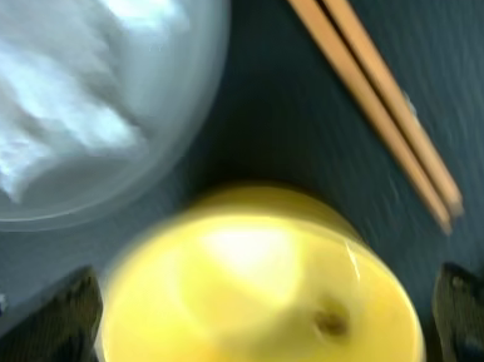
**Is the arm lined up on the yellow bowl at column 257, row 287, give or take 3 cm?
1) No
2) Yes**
1)

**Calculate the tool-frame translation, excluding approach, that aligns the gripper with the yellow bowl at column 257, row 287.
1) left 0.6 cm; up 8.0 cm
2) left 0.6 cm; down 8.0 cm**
2)

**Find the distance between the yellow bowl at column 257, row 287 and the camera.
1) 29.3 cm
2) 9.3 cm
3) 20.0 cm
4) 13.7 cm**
3)

